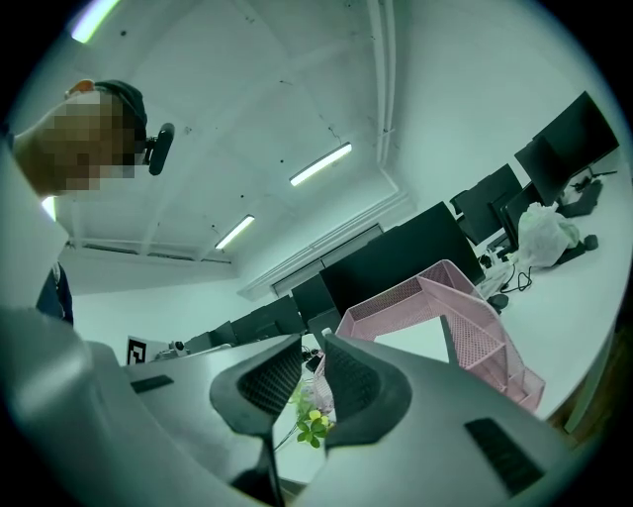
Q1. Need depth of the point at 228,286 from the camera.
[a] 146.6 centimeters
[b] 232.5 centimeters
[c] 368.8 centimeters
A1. [c] 368.8 centimeters

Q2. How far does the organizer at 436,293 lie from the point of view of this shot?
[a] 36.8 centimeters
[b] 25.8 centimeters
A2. [b] 25.8 centimeters

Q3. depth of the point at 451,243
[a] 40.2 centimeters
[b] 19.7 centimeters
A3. [a] 40.2 centimeters

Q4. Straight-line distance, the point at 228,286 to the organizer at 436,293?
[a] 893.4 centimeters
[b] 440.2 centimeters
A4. [b] 440.2 centimeters

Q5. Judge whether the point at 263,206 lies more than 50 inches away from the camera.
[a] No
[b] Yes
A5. [b] Yes

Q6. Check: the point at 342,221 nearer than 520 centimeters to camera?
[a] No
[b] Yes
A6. [b] Yes

